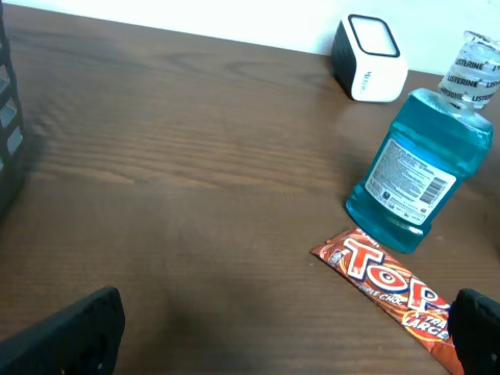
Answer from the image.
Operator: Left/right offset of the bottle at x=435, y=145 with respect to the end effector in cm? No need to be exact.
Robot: Right 11cm
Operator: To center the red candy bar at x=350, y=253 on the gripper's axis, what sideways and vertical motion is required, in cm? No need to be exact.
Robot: Right 5cm / down 9cm
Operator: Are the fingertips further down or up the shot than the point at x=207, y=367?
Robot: Up
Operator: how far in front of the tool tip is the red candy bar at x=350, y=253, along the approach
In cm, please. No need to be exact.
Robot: 15cm
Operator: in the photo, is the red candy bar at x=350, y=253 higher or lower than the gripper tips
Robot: Higher
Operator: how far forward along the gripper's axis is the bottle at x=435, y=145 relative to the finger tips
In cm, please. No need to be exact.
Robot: 16cm
